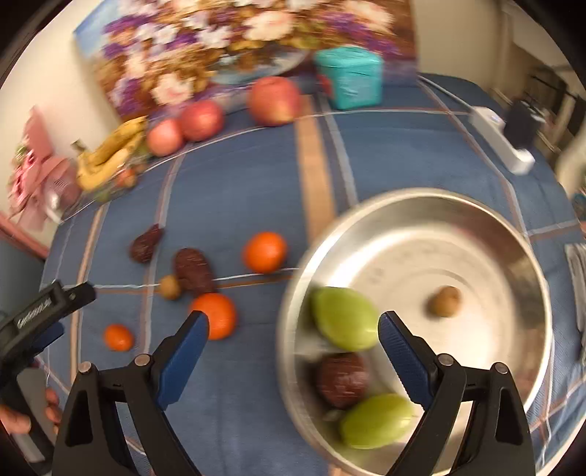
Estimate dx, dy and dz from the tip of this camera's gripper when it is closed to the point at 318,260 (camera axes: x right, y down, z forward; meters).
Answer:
(0.017, -0.030, 0.029)

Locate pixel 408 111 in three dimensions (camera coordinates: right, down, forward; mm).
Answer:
(166, -201, 245)

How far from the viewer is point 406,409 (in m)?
0.102

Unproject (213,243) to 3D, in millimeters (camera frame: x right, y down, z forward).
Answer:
(-81, -8, 222)

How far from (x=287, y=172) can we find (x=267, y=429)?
24.7cm

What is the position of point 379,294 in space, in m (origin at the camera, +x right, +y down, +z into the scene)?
(0.069, 0.034, 0.167)

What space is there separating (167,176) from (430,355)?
371mm

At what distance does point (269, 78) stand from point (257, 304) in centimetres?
28.9

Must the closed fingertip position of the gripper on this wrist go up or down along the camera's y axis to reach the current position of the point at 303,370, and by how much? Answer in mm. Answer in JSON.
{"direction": "down", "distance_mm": 44}

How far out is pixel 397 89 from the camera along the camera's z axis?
0.912 feet

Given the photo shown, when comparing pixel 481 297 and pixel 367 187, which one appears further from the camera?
pixel 367 187

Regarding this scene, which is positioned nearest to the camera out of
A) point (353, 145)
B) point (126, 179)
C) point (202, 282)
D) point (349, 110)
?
point (202, 282)

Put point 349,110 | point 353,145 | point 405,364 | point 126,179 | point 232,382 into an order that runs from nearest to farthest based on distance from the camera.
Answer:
1. point 405,364
2. point 232,382
3. point 353,145
4. point 349,110
5. point 126,179

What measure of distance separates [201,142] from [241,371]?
331 mm

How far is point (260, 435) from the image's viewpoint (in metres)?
0.136

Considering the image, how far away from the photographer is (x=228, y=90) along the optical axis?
302 mm

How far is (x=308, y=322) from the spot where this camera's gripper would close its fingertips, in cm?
2.9

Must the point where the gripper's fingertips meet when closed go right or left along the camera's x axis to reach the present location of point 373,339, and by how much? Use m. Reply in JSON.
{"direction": "right", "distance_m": 0.053}

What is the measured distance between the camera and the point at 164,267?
0.750ft

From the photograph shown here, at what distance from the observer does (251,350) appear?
0.171 metres

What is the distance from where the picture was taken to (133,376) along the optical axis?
54mm

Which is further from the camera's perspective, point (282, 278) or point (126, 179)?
point (126, 179)

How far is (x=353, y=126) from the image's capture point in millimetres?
245

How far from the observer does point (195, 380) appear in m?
0.167

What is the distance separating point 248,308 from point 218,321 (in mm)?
32

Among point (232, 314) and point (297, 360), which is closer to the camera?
point (297, 360)

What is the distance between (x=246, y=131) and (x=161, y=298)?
0.832ft
